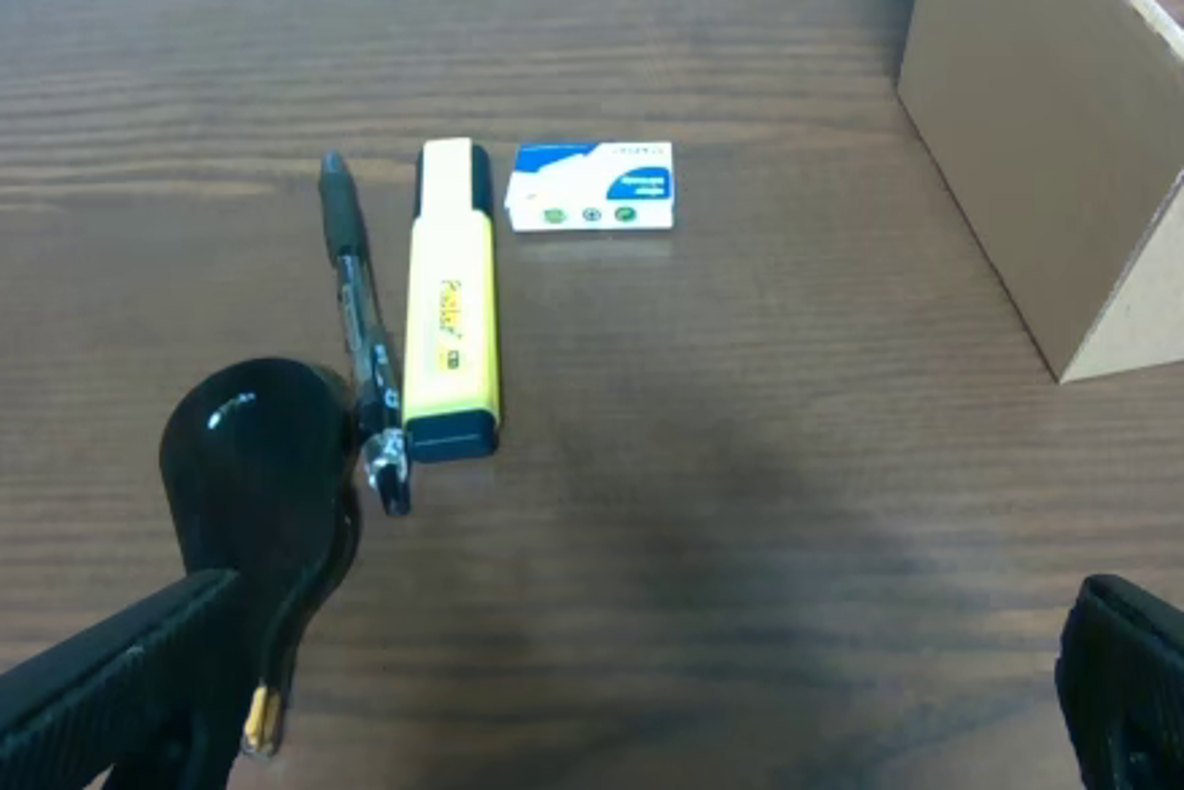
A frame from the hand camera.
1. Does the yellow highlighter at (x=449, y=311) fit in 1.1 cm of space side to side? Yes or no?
No.
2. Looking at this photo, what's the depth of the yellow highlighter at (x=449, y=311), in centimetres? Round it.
25
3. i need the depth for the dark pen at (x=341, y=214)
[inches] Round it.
11
